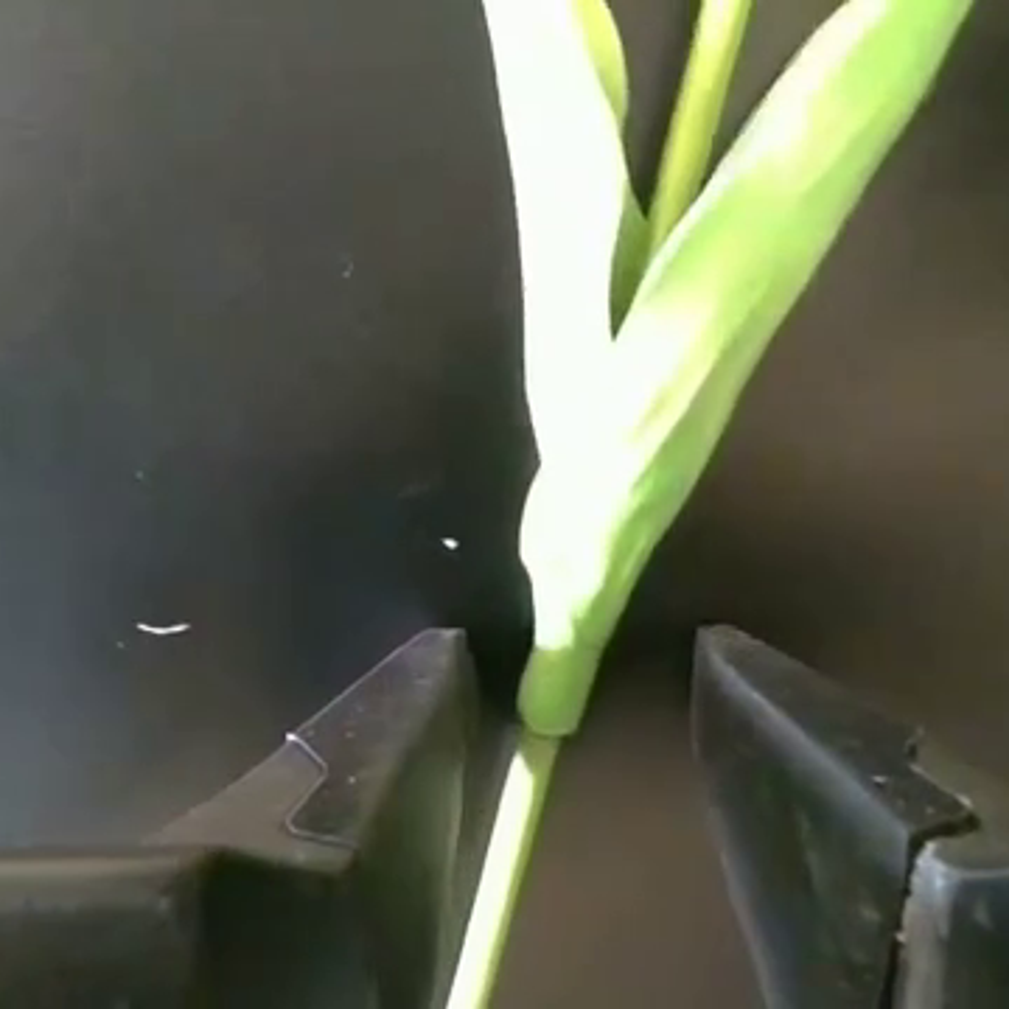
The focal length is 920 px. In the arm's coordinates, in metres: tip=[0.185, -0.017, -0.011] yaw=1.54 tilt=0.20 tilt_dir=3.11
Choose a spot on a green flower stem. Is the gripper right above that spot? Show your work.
Green flower stem: pixel (517, 817)
Spot straight below the gripper: (591, 662)
Offset right in the picture: about -0.009 m
Offset up in the picture: about -0.019 m
Picture right, in the arm's axes = (cos(yaw), sin(yaw)) = (cos(1.54), sin(1.54)) = (0.031, 1.000)
Picture up, in the arm's axes = (-sin(yaw), cos(yaw)) = (-1.000, 0.031)
Move = offset right * picture right + offset up * picture up = -0.009 * (0.031, 1.000) + (-0.019) * (-1.000, 0.031) = (0.019, -0.010) m
New position = tip + move = (0.185, -0.017) + (0.019, -0.010) = (0.204, -0.027) m
Length of the move = sqrt(0.019^2 + (-0.010)^2) = 0.021 m
Lined up (within 0.02 m)? 0.021 >= 0.02, so no
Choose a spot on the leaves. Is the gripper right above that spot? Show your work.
Leaves: pixel (671, 312)
Spot straight below the gripper: (591, 662)
Offset right in the picture: about 0.006 m
Offset up in the picture: about 0.040 m
Picture right, in the arm's axes = (cos(yaw), sin(yaw)) = (cos(1.54), sin(1.54)) = (0.031, 1.000)
Picture up, in the arm's axes = (-sin(yaw), cos(yaw)) = (-1.000, 0.031)
Move = offset right * picture right + offset up * picture up = 0.006 * (0.031, 1.000) + 0.040 * (-1.000, 0.031) = (-0.040, 0.007) m
New position = tip + move = (0.185, -0.017) + (-0.040, 0.007) = (0.145, -0.010) m
Length of the move = sqrt((-0.040)^2 + 0.007^2) = 0.041 m
Lined up (within 0.02 m)? 0.041 >= 0.02, so no
